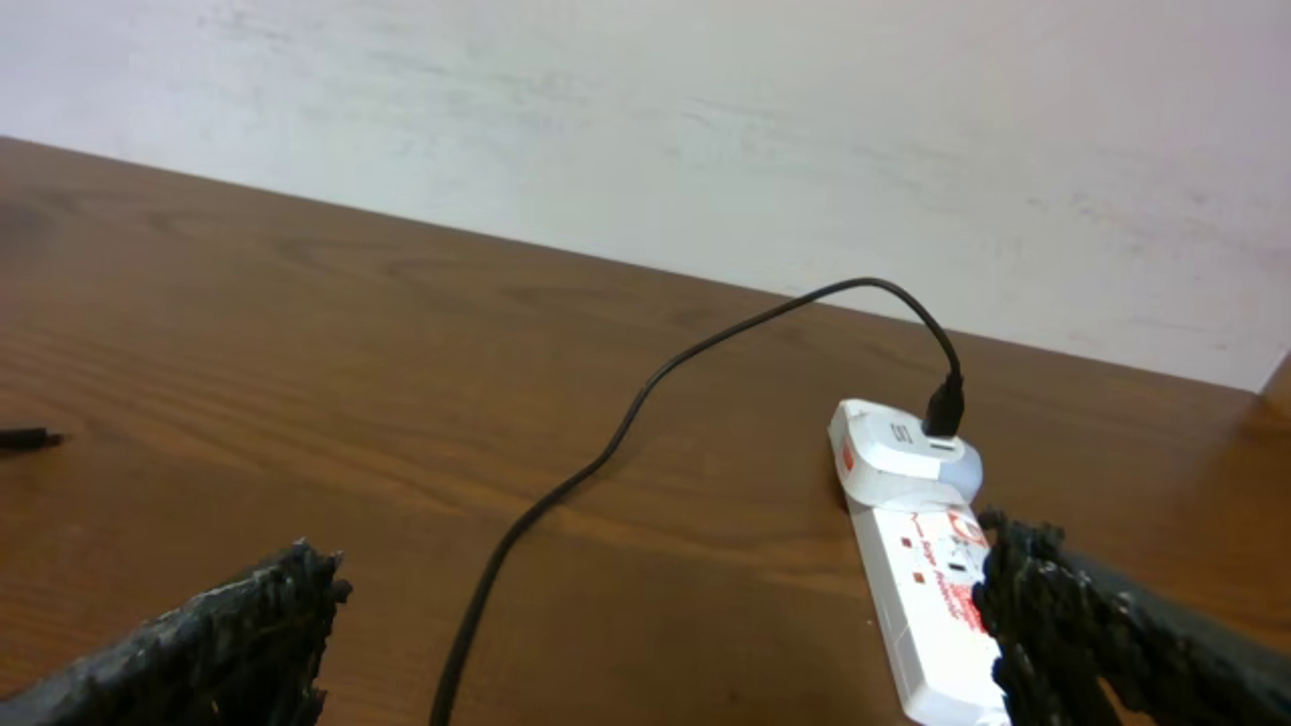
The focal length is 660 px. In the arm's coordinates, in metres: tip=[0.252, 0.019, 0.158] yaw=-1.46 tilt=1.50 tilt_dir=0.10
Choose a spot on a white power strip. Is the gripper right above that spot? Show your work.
White power strip: at (908, 472)
Where the gripper would land: below the image
Error right in the image ≈ 0.152 m
Error up in the image ≈ 0.194 m
Image right, in the arm's axes = (cos(yaw), sin(yaw)) = (cos(-1.46), sin(-1.46)) = (0.111, -0.994)
Image up, in the arm's axes = (-sin(yaw), cos(yaw)) = (0.994, 0.111)
Move = error right * image right + error up * image up = 0.152 * (0.111, -0.994) + 0.194 * (0.994, 0.111) = (0.210, -0.130) m
Target = tip + move = (0.252, 0.019) + (0.210, -0.130) = (0.462, -0.111) m
Length of the move = sqrt(0.210^2 + (-0.130)^2) = 0.247 m
Lined up (within 0.02 m)? 0.247 >= 0.02, so no
